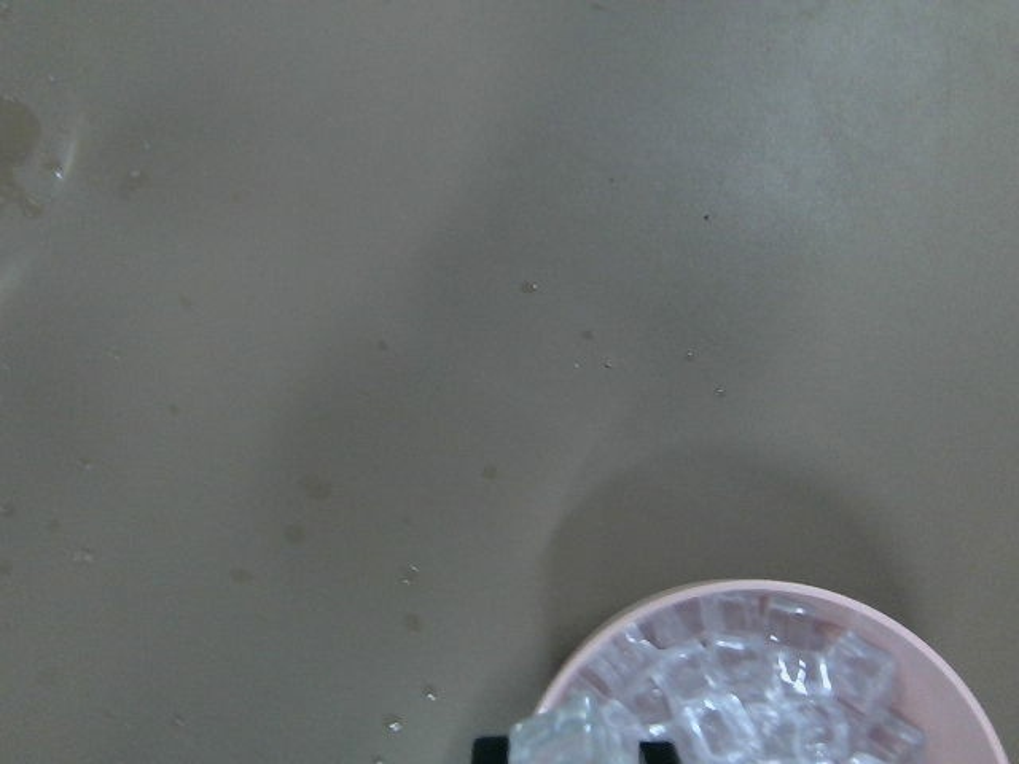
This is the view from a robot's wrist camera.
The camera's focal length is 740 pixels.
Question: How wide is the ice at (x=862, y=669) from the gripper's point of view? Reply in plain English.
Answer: About 3.3cm, judging by the image.

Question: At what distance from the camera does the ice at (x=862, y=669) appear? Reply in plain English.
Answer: Approximately 31.8cm.

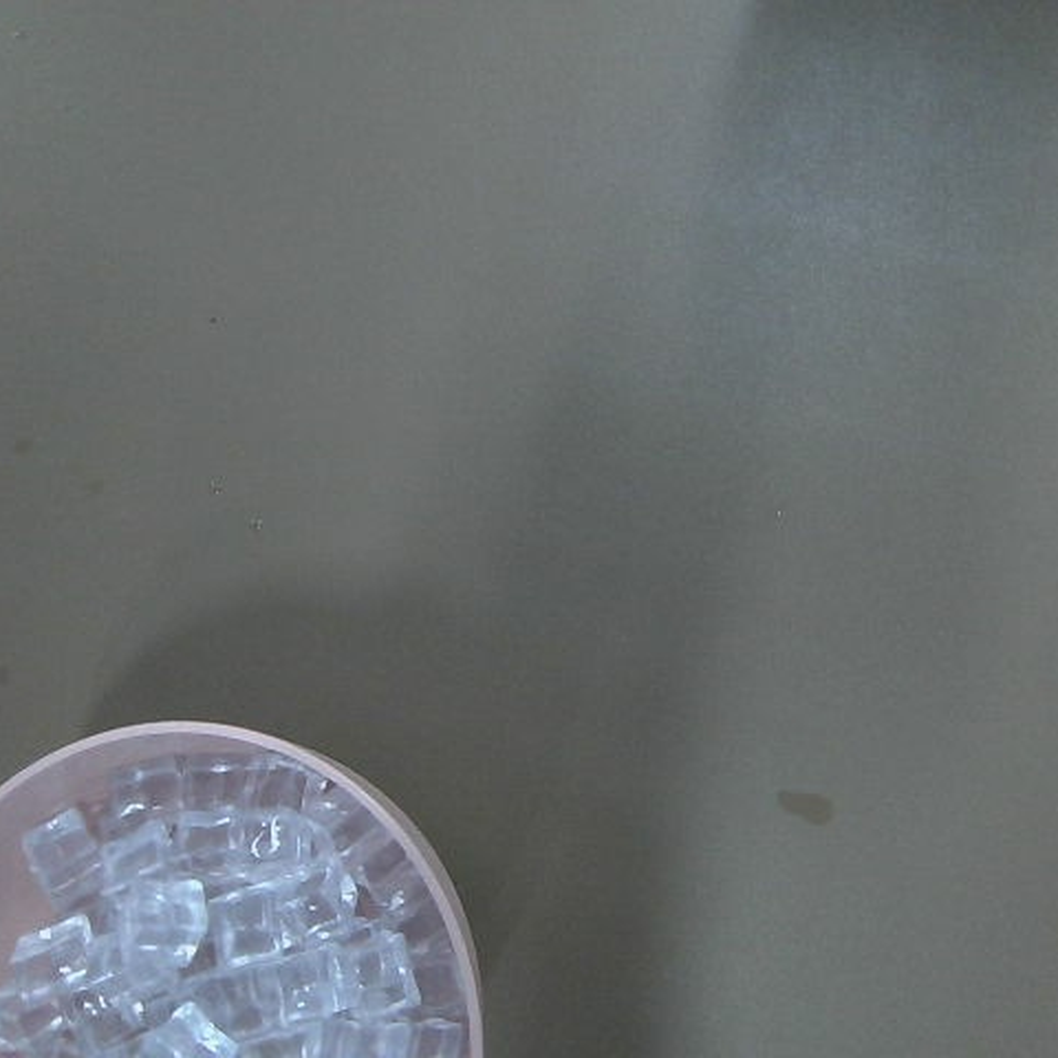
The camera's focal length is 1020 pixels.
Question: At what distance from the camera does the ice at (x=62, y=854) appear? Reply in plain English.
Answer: Approximately 36.2cm.

